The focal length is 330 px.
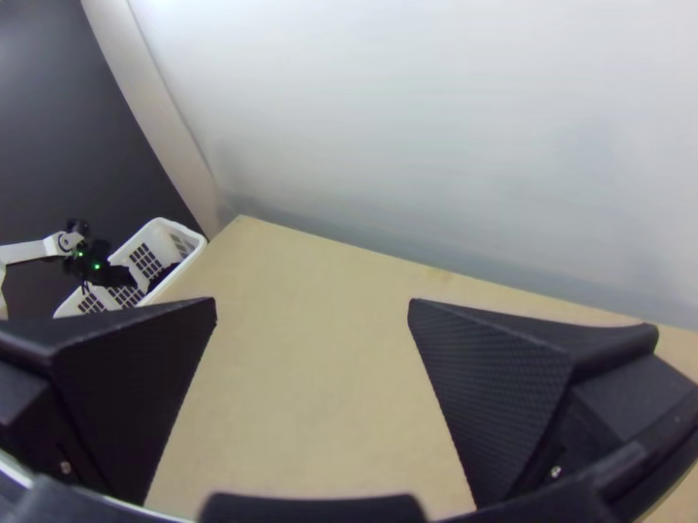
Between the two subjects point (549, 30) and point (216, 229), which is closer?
point (549, 30)

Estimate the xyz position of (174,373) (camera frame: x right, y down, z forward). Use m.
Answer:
(-0.045, 0.031, 0.076)

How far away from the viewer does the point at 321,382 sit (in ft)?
1.582

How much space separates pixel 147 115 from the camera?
116.4cm

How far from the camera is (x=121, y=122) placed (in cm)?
124.0

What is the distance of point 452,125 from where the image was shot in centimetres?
48.6

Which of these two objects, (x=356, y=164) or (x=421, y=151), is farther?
(x=356, y=164)

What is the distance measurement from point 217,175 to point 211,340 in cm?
74.7

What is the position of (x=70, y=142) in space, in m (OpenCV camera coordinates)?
(-1.289, -0.517, 1.069)

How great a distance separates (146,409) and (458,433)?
8.1cm

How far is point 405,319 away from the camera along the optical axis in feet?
1.713

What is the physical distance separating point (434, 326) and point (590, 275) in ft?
1.956

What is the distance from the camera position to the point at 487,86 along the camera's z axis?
402 mm

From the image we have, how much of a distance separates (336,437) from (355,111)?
54.7 centimetres

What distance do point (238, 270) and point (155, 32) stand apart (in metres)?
0.796

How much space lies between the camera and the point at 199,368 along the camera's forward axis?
54.9 cm

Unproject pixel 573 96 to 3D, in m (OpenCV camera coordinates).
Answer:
(0.311, -0.206, 0.331)

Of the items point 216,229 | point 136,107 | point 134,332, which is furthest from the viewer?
point 216,229

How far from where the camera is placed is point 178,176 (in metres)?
1.401

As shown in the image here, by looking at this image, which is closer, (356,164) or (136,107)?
(356,164)

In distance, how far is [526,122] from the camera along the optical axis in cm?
40.5

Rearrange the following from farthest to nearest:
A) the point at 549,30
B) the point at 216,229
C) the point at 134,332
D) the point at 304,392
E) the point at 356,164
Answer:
the point at 216,229, the point at 356,164, the point at 304,392, the point at 549,30, the point at 134,332

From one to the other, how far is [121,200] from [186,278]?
100.8cm
